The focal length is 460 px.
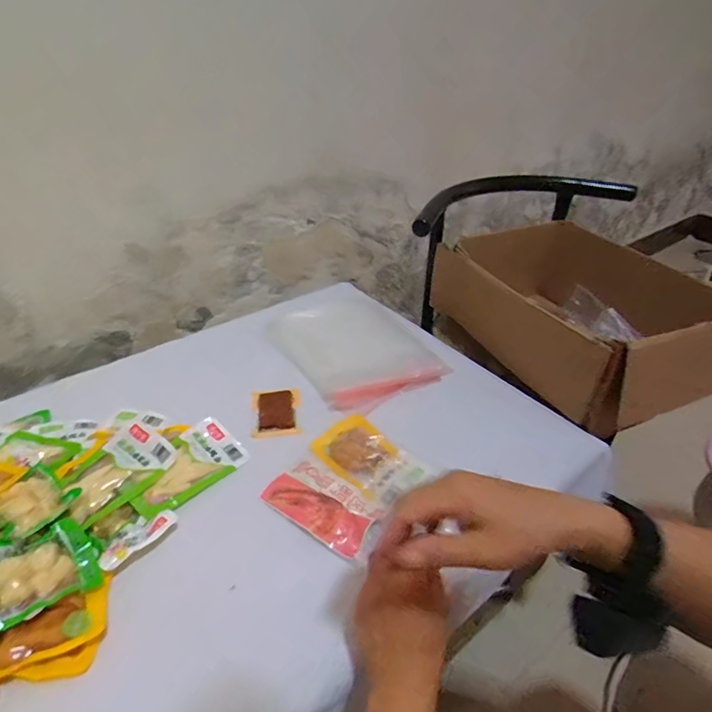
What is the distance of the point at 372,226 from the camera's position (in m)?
1.150

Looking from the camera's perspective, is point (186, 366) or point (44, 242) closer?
point (44, 242)

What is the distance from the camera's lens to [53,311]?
0.791 meters

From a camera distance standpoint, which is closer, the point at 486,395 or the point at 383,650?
the point at 383,650

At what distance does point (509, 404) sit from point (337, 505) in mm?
322

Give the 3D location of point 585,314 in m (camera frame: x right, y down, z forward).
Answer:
(0.441, -0.080, 0.892)

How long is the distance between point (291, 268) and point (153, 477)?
64.3cm

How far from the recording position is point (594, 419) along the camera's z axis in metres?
0.669

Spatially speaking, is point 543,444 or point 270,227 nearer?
point 543,444

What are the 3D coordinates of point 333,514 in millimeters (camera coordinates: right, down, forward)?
(-25, 175, 512)

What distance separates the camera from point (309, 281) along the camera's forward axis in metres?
1.108

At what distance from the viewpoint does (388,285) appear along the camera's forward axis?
1.249 meters

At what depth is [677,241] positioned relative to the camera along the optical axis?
230.3 cm

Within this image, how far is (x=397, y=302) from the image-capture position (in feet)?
4.194

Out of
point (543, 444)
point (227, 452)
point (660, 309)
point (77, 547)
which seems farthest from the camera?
point (660, 309)

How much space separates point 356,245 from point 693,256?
1.870 metres

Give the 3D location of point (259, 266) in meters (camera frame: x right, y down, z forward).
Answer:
(-0.210, -0.195, 1.014)

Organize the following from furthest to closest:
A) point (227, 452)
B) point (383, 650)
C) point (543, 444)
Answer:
point (543, 444), point (227, 452), point (383, 650)

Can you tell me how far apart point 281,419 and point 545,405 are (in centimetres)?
38.7

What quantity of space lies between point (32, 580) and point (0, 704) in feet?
0.295

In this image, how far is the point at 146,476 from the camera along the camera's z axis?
52.5 centimetres

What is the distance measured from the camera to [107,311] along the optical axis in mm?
847

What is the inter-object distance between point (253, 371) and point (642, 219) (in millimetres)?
1866
